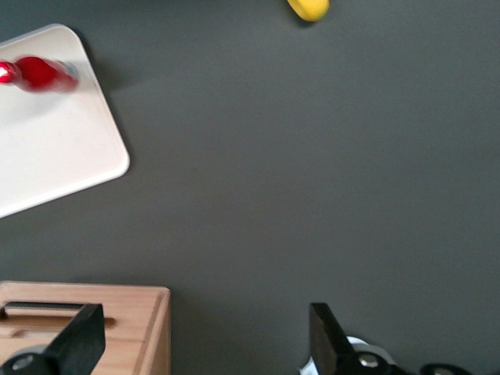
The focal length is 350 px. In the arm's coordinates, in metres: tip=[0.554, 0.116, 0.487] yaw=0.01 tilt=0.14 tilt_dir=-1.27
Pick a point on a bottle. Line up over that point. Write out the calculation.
Bottle: pixel (34, 74)
Going straight down, the gripper lands at: (209, 152)
Gap right in the image ≈ -0.222 m
Gap up in the image ≈ 0.125 m
Image right, in the arm's axes = (cos(yaw), sin(yaw)) = (cos(0.01), sin(0.01)) = (1.000, 0.010)
Image up, in the arm's axes = (-sin(yaw), cos(yaw)) = (-0.010, 1.000)
Move = gap right · image right + gap up · image up = -0.222 · (1.000, 0.010) + 0.125 · (-0.010, 1.000) = (-0.223, 0.123) m
Target = tip + move = (0.554, 0.116) + (-0.223, 0.123) = (0.331, 0.239) m
Distance to move = √((-0.223)² + 0.123²) = 0.255 m
Lined up already (within 0.02 m)? 0.255 ≥ 0.02, so no
